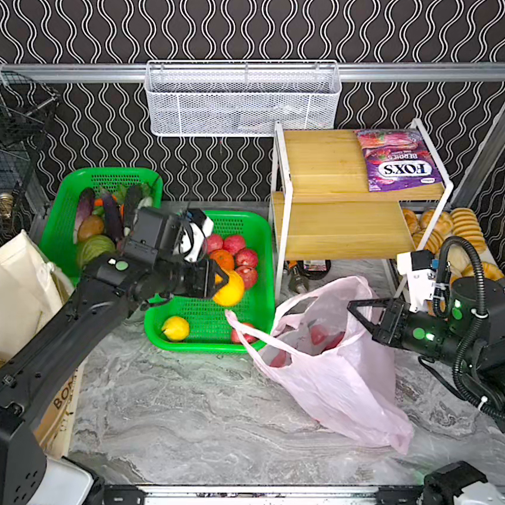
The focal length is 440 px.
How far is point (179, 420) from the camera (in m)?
0.86
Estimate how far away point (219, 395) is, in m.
0.89
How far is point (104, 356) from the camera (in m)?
0.95
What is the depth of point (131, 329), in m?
0.99
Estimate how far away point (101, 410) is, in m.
0.88
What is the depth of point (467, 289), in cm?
53.0
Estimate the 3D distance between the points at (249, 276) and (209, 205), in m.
0.33
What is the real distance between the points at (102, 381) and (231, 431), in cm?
28.5
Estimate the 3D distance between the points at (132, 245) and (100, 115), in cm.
57.1
